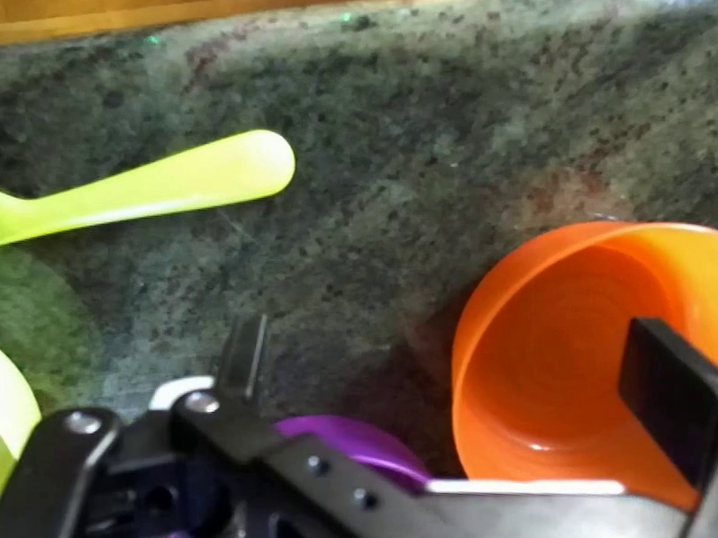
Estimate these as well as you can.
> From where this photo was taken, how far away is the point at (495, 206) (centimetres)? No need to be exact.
It's 24 cm away.
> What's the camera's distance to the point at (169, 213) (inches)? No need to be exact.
9 in, roughly.
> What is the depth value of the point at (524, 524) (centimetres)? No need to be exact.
It's 9 cm away.
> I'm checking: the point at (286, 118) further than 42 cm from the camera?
no
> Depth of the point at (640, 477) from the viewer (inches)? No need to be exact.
It's 10 in away.
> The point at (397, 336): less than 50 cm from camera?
yes
